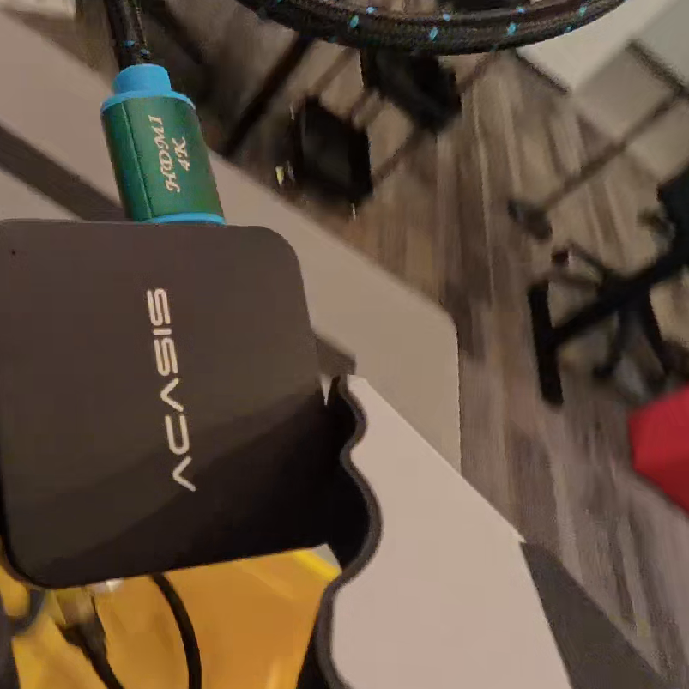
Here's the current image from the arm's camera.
* **viewer distance to the surface at (372, 321):** 0.67 m
* **camera-to-surface at (19, 59) distance:** 0.56 m
* **the surface at (613, 19) to the surface at (620, 508) depth separation:** 2.26 m
* **true distance the surface at (620, 508) to the surface at (438, 147):** 1.62 m
* **depth of the surface at (93, 447):** 0.10 m
* **the surface at (245, 63) distance from viewpoint:** 2.52 m
* **camera depth of the surface at (438, 147):** 3.18 m
* **direct distance the surface at (93, 447)–the surface at (19, 59):** 0.57 m
